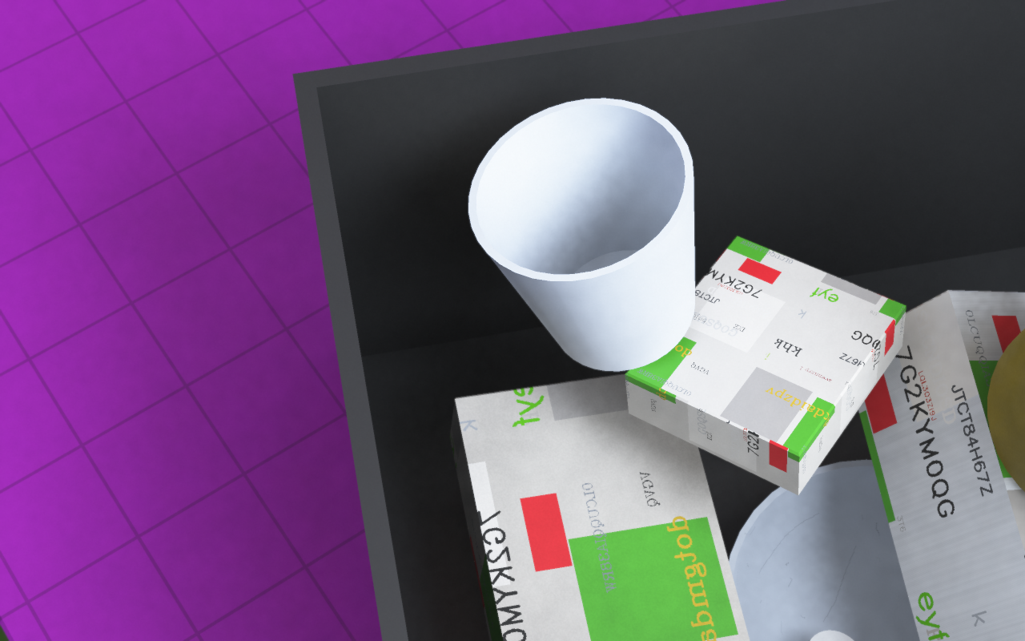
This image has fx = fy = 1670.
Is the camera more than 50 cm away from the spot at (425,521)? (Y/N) Y.
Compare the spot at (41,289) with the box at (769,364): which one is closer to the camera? box at (769,364)
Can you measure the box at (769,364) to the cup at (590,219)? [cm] 9.2
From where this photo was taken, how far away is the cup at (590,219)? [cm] 67.2
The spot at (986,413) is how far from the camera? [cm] 64.6
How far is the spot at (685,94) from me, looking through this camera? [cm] 68.6
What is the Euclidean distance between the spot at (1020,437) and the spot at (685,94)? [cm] 19.3
